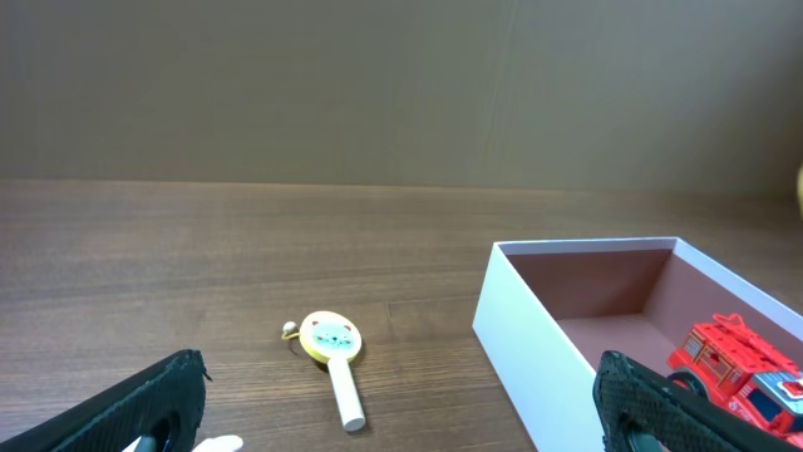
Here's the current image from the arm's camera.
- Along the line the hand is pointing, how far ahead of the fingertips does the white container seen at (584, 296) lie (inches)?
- About 9.5 in
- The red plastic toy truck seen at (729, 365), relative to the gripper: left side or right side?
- Right
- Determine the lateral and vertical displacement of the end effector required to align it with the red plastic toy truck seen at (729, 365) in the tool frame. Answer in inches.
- Right by 8.7 in and down by 5.2 in
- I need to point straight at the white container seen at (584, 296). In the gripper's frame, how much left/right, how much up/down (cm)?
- Right by 16.9 cm and down by 15.4 cm
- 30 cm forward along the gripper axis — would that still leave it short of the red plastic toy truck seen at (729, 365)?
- No
